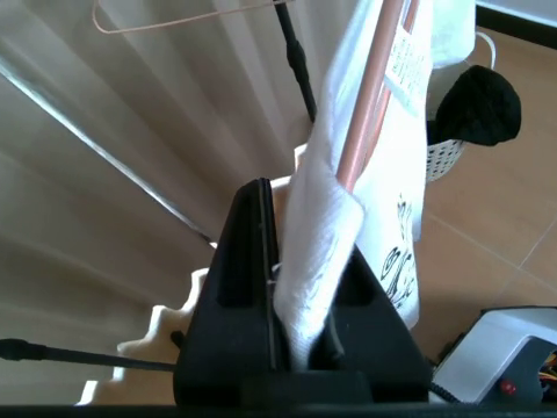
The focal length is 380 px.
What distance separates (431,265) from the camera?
1281mm

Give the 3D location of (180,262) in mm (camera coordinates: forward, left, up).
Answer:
(1304, 344, -188)

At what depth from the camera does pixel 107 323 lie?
3.920 feet

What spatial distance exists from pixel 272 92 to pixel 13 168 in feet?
2.436

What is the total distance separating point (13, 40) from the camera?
1.885 ft

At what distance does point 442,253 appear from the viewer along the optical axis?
1288 millimetres

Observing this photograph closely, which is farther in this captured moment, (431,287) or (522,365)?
(431,287)

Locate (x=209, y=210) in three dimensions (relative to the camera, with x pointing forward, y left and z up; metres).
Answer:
(1.273, 0.236, -0.005)

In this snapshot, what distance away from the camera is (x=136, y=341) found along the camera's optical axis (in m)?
1.396

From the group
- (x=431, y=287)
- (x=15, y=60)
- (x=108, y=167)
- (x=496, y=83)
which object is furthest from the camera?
(x=431, y=287)

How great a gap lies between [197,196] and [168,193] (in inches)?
5.60

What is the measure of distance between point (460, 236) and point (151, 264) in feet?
3.336

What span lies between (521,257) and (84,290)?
4.315ft

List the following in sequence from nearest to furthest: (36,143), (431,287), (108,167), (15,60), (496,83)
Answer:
(15,60) → (36,143) → (108,167) → (496,83) → (431,287)

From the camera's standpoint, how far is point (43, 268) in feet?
2.868

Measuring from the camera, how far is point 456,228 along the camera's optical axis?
131.0 centimetres

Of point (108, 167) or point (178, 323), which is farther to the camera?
point (178, 323)

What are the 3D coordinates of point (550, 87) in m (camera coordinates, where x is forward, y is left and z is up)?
(1.438, -0.982, 0.440)

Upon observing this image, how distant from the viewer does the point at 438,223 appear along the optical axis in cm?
133.2

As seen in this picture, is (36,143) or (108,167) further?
(108,167)

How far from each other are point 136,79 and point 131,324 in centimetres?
89.9

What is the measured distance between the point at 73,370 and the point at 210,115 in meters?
0.956

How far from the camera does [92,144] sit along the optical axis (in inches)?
30.59
